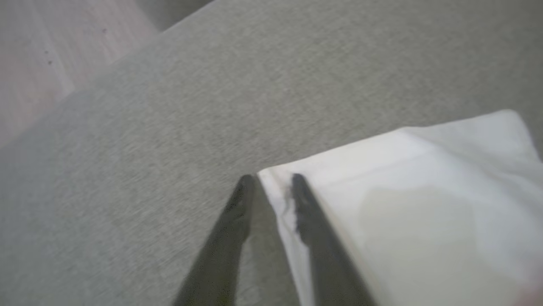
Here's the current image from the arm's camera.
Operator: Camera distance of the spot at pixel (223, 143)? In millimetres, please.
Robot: about 110 mm
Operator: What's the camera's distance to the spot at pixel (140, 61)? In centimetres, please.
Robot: about 12.5 cm
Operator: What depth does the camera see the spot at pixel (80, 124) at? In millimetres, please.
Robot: about 116 mm
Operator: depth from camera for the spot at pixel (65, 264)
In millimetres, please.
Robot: about 101 mm
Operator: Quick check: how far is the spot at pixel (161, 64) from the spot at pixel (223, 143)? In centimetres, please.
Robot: about 6.5 cm
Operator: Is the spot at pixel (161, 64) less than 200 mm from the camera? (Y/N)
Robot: Y
